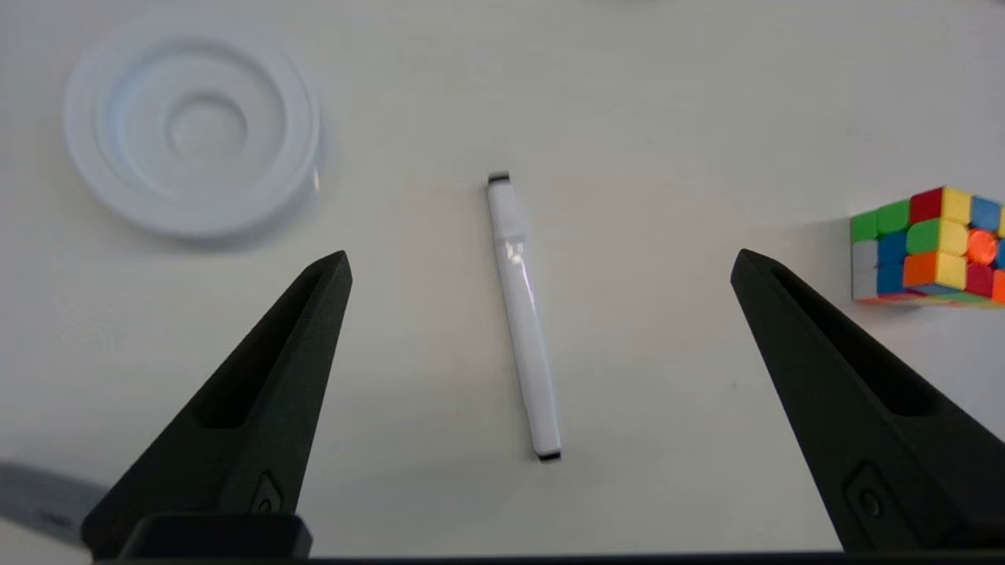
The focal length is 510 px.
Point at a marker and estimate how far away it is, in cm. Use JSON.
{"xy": [511, 222], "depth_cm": 27.7}
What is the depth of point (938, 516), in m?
0.06
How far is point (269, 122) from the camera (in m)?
0.24
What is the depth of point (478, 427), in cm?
26.7
